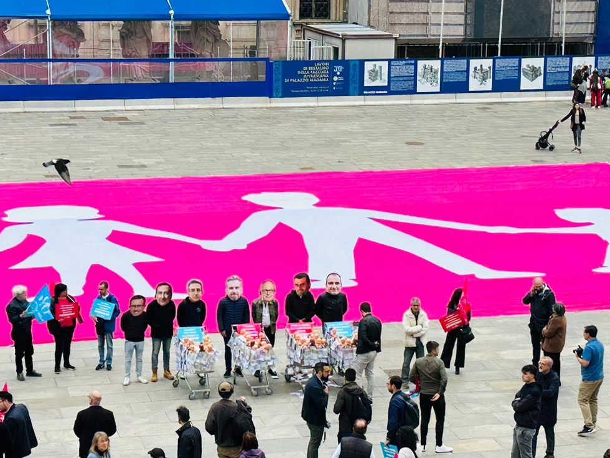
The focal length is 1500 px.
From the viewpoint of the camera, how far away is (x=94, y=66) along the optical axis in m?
47.3

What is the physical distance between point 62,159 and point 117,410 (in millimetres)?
15666

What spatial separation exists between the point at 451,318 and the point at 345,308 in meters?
1.46

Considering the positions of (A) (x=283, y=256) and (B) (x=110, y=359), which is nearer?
(B) (x=110, y=359)

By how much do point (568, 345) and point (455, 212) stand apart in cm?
920

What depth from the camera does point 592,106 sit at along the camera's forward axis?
47.6m

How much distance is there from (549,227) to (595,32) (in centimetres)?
2673

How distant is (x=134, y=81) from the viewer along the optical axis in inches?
1875

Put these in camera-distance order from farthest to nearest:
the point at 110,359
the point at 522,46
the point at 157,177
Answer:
the point at 522,46 → the point at 157,177 → the point at 110,359

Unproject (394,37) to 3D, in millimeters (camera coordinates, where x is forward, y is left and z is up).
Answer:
(52532, -3112, 6668)

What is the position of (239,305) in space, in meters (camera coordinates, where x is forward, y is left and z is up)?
(20.84, 0.92, -1.06)

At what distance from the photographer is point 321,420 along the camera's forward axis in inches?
667

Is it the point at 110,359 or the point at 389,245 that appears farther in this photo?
the point at 389,245

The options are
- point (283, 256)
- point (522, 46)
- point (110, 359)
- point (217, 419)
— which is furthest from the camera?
point (522, 46)

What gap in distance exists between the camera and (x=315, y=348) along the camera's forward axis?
66.2 feet

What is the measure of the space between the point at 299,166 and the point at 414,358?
16.7 m

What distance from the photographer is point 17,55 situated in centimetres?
4821

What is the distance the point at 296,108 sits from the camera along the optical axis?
1875 inches

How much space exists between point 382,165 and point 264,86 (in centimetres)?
1254

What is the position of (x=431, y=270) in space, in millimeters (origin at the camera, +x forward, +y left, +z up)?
(26769, -2258, -746)

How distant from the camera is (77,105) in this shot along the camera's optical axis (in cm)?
4649

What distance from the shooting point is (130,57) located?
4936 cm

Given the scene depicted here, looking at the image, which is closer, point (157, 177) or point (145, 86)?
point (157, 177)
